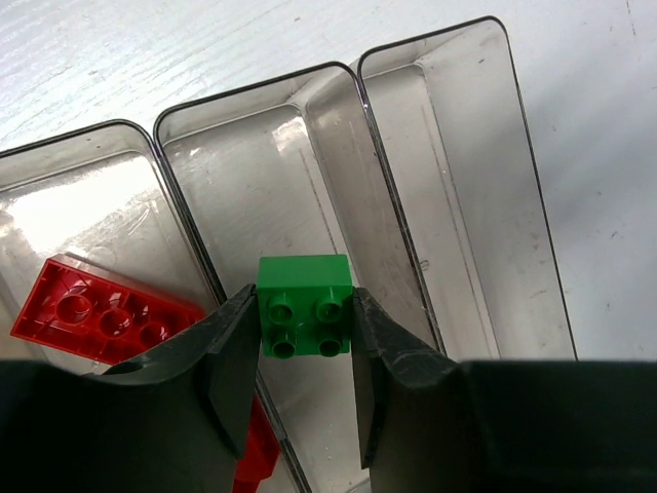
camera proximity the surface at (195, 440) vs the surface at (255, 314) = The surface at (195, 440)
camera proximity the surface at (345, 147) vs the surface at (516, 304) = The surface at (345, 147)
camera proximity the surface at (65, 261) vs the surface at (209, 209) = The surface at (65, 261)
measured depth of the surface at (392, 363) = 3.1 inches
